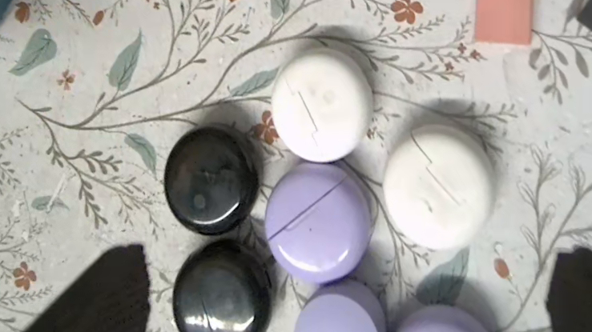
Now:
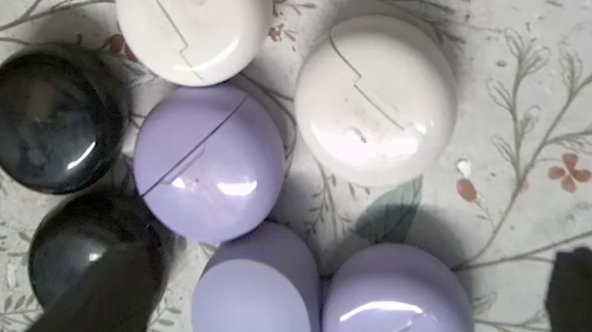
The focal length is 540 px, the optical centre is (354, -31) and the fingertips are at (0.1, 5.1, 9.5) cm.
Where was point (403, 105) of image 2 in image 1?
[460, 186]
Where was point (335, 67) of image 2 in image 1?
[414, 154]
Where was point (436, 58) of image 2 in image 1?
[483, 159]
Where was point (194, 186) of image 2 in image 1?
[307, 234]
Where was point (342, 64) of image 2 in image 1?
[419, 152]
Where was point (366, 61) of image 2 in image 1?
[436, 151]
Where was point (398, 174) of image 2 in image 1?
[453, 241]
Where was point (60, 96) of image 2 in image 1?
[224, 158]
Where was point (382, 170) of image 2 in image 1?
[442, 236]
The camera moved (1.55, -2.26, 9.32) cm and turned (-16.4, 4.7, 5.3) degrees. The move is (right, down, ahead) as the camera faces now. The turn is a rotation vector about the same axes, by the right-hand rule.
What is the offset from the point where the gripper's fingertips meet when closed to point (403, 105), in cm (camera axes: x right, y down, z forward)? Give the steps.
Match in image 1: (460, 186)
Lens distortion: small, but non-square pixels can throw off triangulation
Depth by eye ≈ 15.7 cm
Right of the camera ≈ 1.4 cm
Down from the camera ≈ 3.7 cm
Offset = (right, down, depth) − fingertips = (1.4, 3.7, 15.7) − (0.1, 5.1, 9.5) = (1.3, -1.4, 6.2) cm
Between the fingers? no
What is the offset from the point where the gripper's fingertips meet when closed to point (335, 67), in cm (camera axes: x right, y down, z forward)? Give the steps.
Match in image 1: (414, 154)
Lens distortion: small, but non-square pixels can throw off triangulation
Depth by eye ≈ 15.9 cm
Right of the camera ≈ -0.6 cm
Down from the camera ≈ 2.7 cm
Offset = (right, down, depth) − fingertips = (-0.6, 2.7, 15.9) − (0.1, 5.1, 9.5) = (-0.7, -2.4, 6.4) cm
Between the fingers? no
